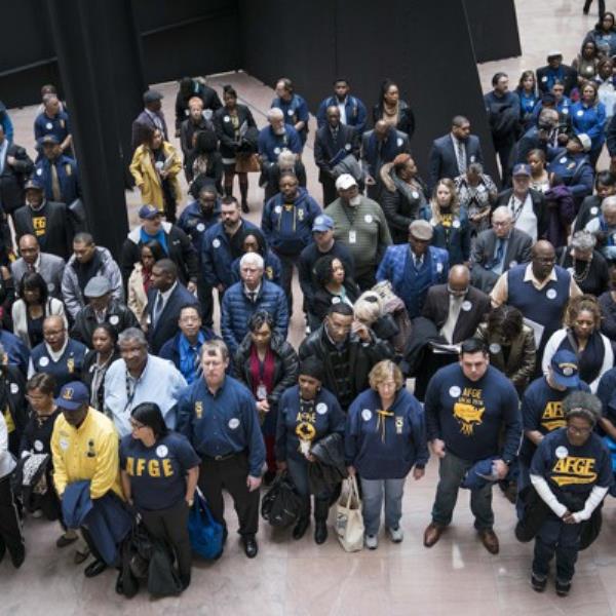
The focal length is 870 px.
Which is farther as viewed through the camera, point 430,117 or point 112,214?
point 430,117

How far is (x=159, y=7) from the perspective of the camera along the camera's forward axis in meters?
17.9

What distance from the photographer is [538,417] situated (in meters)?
5.99

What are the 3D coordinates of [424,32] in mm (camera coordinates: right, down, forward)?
(1488, -3519, 11141)

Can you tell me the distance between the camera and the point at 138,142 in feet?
34.3

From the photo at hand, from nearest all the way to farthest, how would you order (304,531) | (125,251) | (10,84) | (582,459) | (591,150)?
(582,459) → (304,531) → (125,251) → (591,150) → (10,84)

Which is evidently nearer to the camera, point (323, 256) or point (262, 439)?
point (262, 439)

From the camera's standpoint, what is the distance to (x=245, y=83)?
60.7 feet

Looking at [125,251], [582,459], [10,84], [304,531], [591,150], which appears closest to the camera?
[582,459]

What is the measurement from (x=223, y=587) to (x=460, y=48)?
7359 mm

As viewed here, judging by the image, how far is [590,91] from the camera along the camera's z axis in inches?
431

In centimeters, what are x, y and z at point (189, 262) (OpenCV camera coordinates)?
(-113, -43, 830)

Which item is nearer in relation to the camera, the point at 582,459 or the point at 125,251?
the point at 582,459

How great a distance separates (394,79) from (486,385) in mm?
6904

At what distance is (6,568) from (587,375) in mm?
4551

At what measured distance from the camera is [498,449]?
616cm

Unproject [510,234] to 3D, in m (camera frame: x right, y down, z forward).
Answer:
(1.82, -0.66, 7.84)

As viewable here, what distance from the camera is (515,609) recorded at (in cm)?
593

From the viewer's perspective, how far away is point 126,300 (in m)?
8.20

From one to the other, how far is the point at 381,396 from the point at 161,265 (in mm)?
2304

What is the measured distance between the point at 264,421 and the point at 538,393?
2.07 m

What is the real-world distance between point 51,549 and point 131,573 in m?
0.93

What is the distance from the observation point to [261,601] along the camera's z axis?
6082 millimetres
